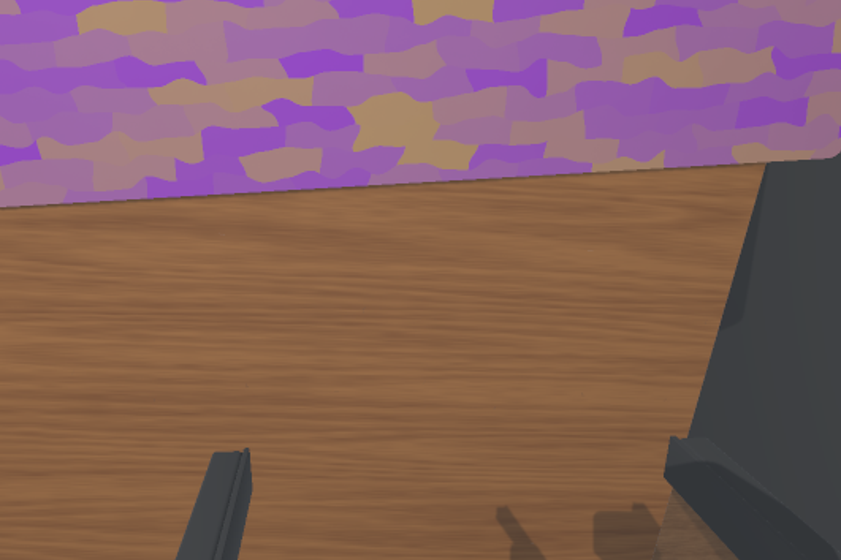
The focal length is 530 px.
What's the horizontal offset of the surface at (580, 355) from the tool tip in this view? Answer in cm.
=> right 14.3 centimeters
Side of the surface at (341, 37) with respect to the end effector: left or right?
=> left
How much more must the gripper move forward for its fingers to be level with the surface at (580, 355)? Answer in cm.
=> about 24.0 centimeters
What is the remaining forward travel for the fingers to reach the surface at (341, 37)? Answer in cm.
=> about 22.8 centimeters
